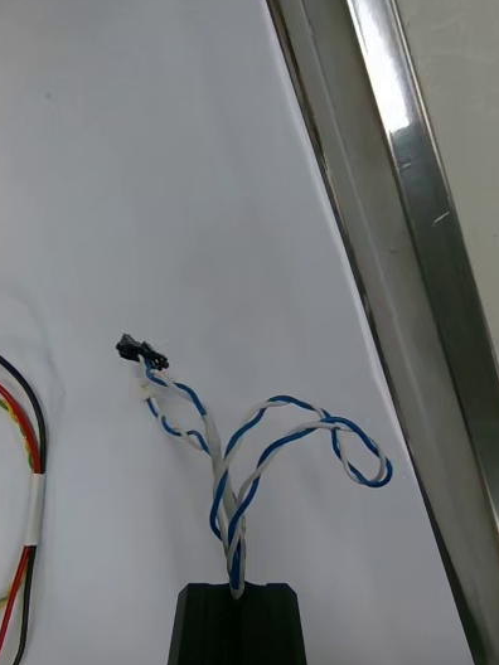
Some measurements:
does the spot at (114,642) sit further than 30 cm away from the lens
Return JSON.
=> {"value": false}
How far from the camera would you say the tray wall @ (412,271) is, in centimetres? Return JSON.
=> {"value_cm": 12.6}
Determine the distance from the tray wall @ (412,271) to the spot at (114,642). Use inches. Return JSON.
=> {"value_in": 6.0}
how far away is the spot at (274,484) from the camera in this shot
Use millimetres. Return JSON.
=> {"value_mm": 156}
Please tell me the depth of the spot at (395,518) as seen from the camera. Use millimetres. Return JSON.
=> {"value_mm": 155}
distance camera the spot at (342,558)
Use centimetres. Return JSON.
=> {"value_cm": 15.7}
